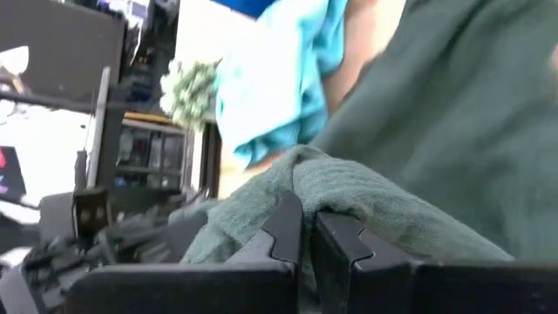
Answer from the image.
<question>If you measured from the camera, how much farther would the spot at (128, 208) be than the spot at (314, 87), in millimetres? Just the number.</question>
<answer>506</answer>
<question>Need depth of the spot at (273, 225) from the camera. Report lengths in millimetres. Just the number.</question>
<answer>74</answer>
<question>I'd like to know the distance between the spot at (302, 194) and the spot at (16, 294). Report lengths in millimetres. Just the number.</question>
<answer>181</answer>
